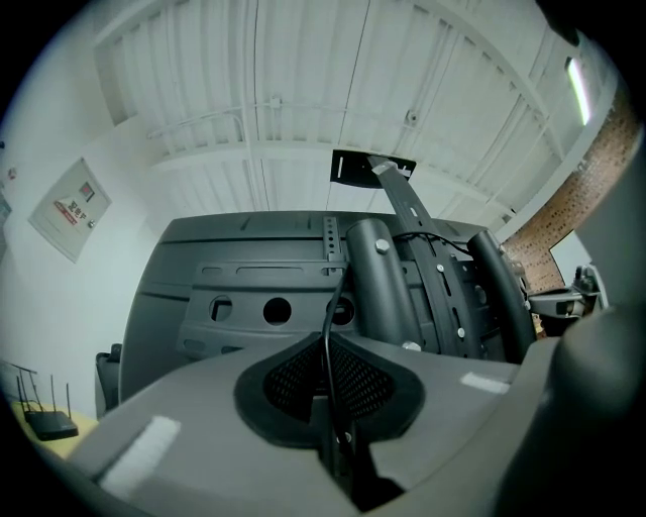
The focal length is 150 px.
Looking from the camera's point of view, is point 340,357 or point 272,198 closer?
point 340,357

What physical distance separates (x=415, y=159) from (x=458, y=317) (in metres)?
1.841

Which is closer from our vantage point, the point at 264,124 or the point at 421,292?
the point at 421,292

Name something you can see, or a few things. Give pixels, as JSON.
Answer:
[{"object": "thin black cable", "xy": [326, 321]}]

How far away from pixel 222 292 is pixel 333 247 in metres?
0.181

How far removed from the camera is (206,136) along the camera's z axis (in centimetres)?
99.3

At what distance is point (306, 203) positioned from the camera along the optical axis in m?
1.833

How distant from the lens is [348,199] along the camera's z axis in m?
1.813

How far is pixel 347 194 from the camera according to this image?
174.5 centimetres

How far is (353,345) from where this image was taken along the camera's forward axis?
87mm

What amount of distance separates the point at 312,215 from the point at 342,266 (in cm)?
23.4

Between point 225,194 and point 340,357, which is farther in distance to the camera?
point 225,194

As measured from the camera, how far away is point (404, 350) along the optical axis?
71mm

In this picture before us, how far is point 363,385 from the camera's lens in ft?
0.226

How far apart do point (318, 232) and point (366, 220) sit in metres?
0.177

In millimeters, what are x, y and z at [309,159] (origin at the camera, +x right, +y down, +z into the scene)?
(-116, -889, 1207)

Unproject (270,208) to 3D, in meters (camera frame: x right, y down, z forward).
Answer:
(-0.679, -0.656, 1.861)

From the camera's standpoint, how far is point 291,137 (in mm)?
1156
